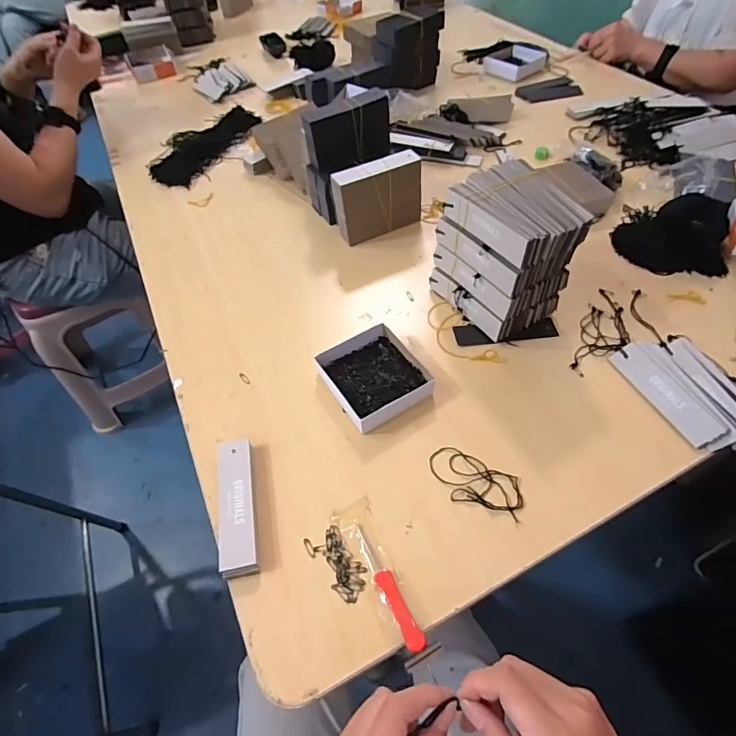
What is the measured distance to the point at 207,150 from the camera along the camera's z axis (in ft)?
2.76

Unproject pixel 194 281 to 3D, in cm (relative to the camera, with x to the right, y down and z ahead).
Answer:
(-25.1, -12.5, 63.4)

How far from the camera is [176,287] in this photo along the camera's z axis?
0.62m

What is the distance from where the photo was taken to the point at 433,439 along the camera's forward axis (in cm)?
45.9

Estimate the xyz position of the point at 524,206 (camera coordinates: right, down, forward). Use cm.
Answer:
(16.4, -16.9, 45.9)

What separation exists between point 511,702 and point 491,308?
37.1 centimetres

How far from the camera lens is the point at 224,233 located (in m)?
0.71

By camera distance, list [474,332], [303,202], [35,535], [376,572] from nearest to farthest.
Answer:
[376,572], [474,332], [303,202], [35,535]

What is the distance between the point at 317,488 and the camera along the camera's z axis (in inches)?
17.13

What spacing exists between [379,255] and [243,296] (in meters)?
0.20

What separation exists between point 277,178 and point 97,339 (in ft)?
3.19

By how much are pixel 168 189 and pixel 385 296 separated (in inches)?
18.60

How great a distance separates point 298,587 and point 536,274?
0.39 metres

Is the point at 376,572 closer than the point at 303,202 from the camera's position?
Yes

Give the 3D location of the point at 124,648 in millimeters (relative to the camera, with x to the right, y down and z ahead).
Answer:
(-545, 628, 984)

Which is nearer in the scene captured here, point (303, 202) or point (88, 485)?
point (303, 202)

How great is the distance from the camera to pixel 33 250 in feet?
2.95

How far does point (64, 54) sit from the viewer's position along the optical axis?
81.3 cm

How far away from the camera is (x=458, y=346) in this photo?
1.744ft

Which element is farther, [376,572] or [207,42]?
[207,42]

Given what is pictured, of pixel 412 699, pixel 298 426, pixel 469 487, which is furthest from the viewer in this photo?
pixel 298 426

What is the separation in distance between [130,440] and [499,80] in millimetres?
1336

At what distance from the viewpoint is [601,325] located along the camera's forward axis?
539mm
